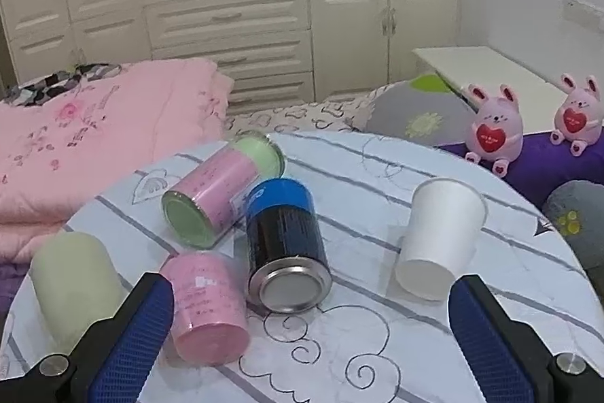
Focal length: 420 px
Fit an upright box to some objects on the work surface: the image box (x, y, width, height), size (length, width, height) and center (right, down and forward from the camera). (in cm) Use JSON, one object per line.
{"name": "black and blue can", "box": [245, 178, 87, 136], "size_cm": [10.1, 5.9, 5.7], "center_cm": [-1.5, 4.0, 35.2]}

